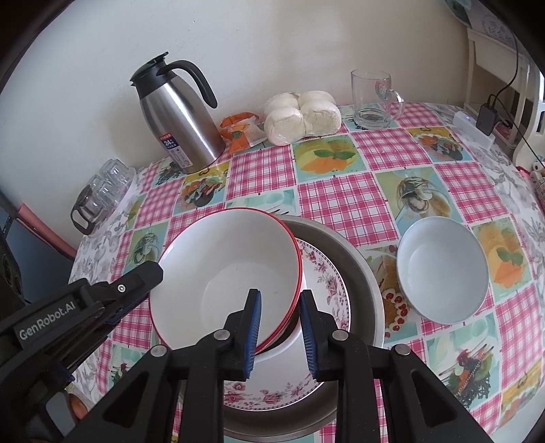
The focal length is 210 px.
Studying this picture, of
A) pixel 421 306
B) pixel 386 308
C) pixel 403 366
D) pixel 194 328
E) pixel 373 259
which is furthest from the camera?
pixel 373 259

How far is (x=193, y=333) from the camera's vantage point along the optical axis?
13.9cm

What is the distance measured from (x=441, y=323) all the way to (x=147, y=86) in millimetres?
546

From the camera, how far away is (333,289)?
0.613ft

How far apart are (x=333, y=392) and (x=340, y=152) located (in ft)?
1.15

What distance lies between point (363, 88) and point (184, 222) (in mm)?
417

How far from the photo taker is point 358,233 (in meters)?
0.26

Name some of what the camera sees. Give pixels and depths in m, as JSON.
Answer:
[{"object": "floral plate", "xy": [327, 283], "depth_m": 0.196}, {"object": "metal basin", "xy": [361, 269], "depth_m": 0.177}]

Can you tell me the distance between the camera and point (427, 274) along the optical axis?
7.19 inches

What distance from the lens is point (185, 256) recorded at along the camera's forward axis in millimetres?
160

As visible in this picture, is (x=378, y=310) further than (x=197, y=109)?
No

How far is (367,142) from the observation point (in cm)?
33.1

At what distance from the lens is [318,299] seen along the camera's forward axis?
19.9 cm

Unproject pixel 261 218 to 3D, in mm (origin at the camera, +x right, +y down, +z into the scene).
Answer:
(-10, -15, 144)

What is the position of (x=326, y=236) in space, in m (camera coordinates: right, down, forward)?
(0.051, -0.004, 0.208)

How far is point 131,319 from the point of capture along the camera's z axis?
0.940 feet

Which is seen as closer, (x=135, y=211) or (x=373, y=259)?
(x=373, y=259)

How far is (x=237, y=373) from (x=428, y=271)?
0.711ft
